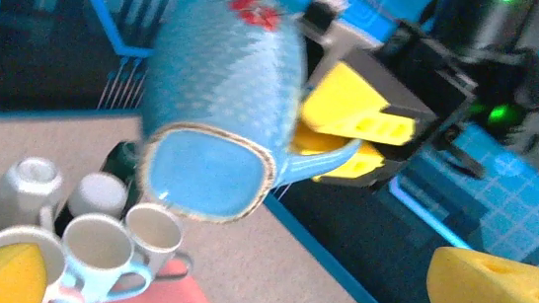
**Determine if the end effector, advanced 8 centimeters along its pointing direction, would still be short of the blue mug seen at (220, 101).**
No

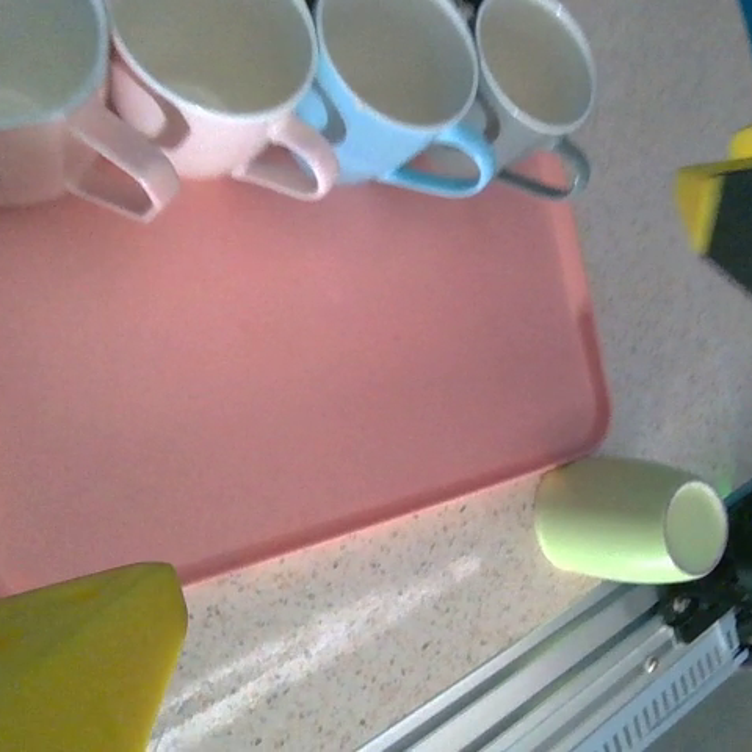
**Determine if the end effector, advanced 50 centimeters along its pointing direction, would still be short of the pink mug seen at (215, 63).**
No

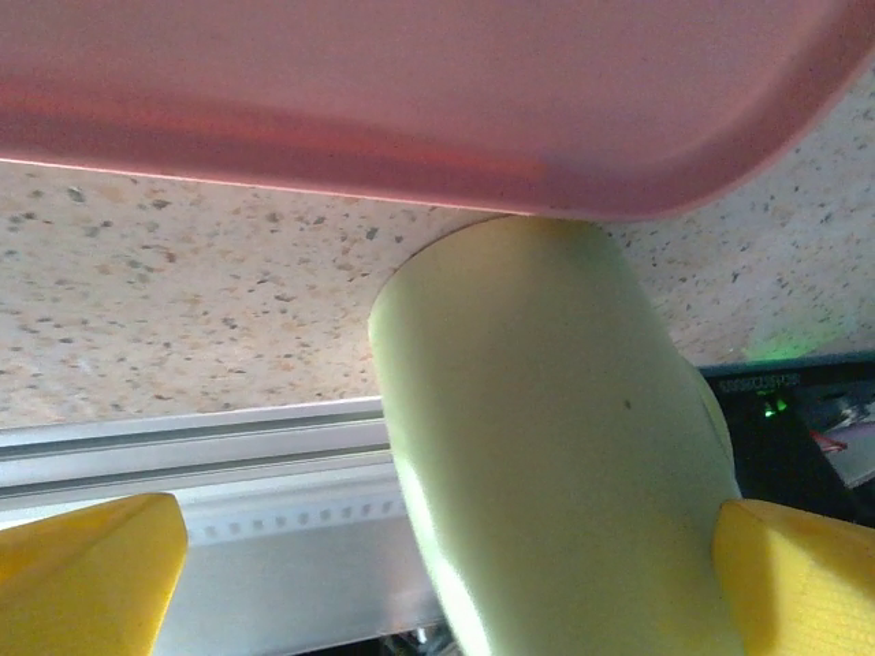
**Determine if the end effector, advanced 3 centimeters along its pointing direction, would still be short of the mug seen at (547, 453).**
No

